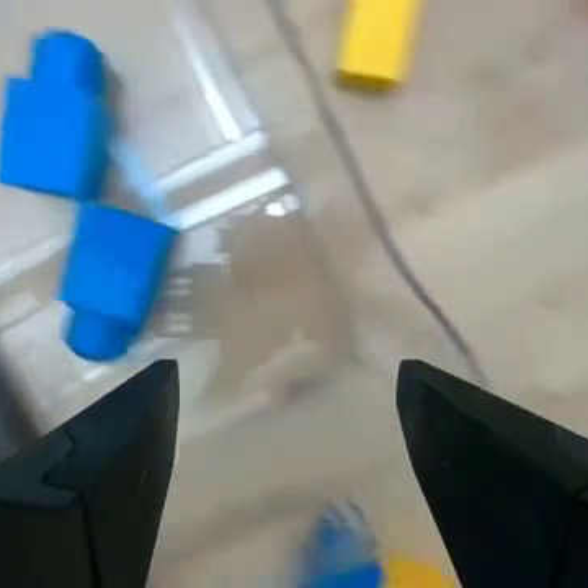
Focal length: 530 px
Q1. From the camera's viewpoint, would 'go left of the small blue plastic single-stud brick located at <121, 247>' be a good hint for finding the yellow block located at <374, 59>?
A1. no

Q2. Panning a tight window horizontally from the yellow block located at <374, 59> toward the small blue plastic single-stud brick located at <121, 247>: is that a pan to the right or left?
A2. left

